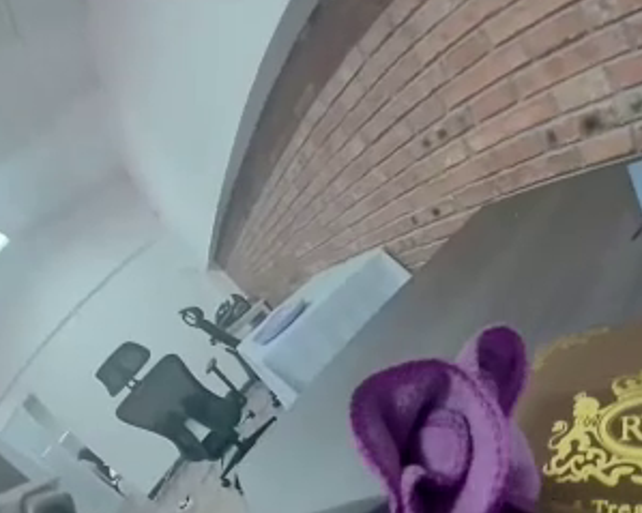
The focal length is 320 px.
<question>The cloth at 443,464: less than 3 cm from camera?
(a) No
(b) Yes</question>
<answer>(a) No</answer>
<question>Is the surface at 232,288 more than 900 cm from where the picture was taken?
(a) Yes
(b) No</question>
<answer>(b) No</answer>
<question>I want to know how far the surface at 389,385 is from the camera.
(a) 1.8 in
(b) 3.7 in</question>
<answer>(b) 3.7 in</answer>
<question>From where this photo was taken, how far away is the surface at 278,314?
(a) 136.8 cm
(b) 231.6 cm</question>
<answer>(a) 136.8 cm</answer>
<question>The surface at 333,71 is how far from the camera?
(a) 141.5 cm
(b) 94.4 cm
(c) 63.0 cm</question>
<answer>(b) 94.4 cm</answer>
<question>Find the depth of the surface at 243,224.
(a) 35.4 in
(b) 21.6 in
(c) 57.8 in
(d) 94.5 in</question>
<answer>(d) 94.5 in</answer>
